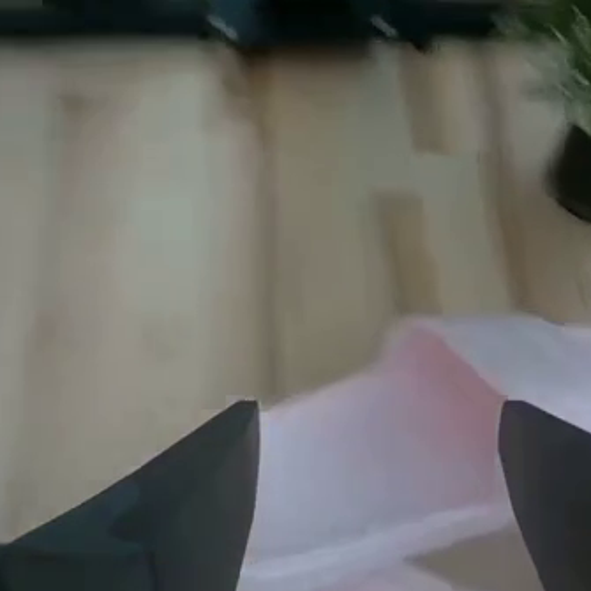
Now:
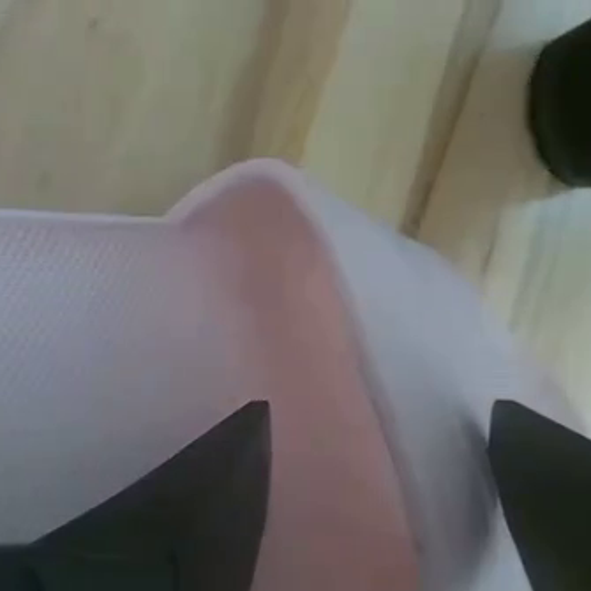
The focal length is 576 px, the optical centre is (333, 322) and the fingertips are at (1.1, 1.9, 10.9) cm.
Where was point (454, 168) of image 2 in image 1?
[528, 257]
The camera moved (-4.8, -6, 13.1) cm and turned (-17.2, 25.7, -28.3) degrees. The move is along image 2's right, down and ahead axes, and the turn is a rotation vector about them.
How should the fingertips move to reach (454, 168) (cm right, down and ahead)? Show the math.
Same point in image 1: (528, 257)
Lens distortion: small
With the camera's turn undone = (528, 257) rotated by (17.2, -25.7, 28.3) degrees = (325, 125)
Parallax in x = 325 - 454 = -129 px
Pixels from centre = 325 - 333 = -8 px
Depth = (focal length × move right - pixels from centre × move ahead) / parallax = (576 × (-4.8) - (-8) × 13.1) / (-129) = (-2764.8 - (-104.8)) / (-129) = -2660 / (-129) = 20.6 cm
Right of the camera = (x - centre x) × depth / focal length = (454 - 333) × 20.6 / 576 = 4.3 cm
Down from the camera = (y - centre y) × depth / focal length = (168 - 322) × 20.6 / 576 = -5.5 cm
From the fingertips = (right, down, depth) - fingertips = (4.3, -5.5, 20.6) - (1.1, 1.9, 10.9) = (3.2, -7.4, 9.7) cm
Would the fingertips close on that exact spot? no
